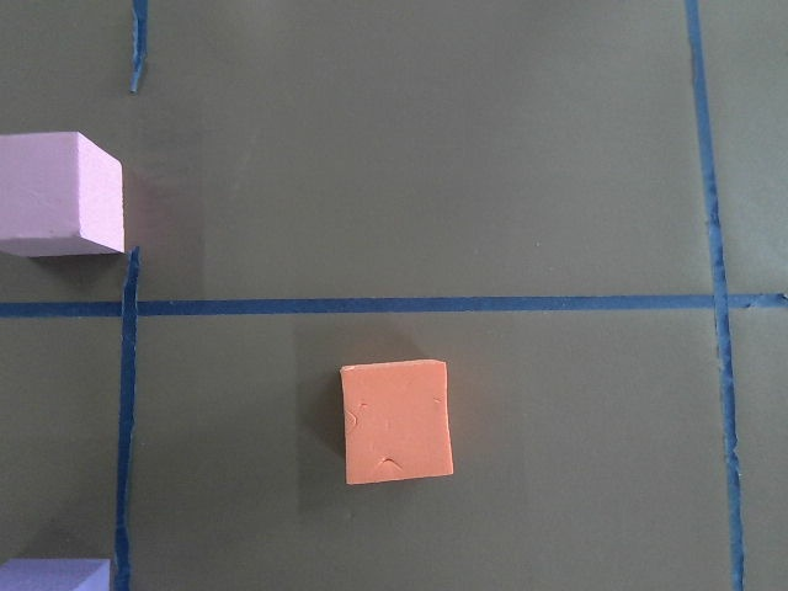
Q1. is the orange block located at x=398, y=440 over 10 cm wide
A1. nope

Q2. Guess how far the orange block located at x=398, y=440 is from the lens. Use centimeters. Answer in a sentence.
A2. Relative to the camera, the orange block located at x=398, y=440 sits at a depth of 31.3 cm.

